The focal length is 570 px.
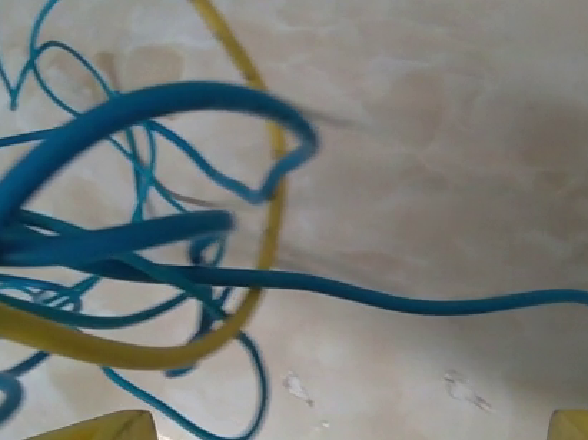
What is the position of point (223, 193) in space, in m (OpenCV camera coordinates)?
(-0.024, -0.009, 0.198)

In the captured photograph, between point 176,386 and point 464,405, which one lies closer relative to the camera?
point 464,405

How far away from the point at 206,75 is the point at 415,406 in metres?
0.135

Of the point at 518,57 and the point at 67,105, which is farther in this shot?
the point at 67,105

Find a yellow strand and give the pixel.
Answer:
[275,217]

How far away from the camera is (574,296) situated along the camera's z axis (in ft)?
0.507

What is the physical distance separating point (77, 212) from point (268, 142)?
3.12 inches

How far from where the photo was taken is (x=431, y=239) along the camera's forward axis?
0.562 ft

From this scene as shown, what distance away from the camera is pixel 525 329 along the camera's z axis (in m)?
0.158

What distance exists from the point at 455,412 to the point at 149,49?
16.8 centimetres

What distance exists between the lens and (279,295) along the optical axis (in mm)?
186

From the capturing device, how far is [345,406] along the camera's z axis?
17.3cm

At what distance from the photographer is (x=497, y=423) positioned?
0.157 meters

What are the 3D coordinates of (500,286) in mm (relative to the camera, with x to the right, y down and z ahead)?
(61, 20, 162)

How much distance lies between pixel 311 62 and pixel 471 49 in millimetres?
54

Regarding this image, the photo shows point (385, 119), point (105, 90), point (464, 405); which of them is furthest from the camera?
point (105, 90)

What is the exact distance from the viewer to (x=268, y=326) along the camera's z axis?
0.610 ft

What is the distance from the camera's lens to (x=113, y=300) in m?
0.208
